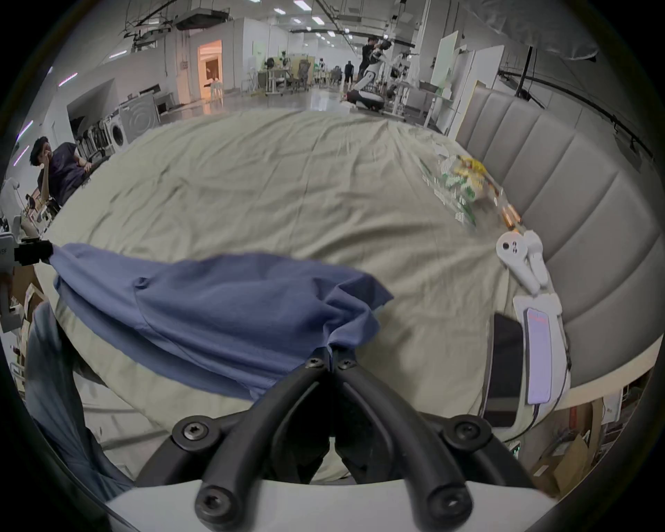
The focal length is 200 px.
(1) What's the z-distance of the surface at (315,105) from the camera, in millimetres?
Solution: Roughly 2905 millimetres.
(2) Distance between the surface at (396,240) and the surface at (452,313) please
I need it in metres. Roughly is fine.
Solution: The distance is about 0.13 metres.
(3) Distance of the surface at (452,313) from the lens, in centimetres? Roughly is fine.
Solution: About 22 centimetres.
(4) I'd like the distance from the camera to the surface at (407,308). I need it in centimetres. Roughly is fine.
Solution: Roughly 22 centimetres.
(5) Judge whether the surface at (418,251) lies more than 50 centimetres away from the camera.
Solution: No
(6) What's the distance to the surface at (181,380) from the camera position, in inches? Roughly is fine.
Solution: Estimated at 5 inches.
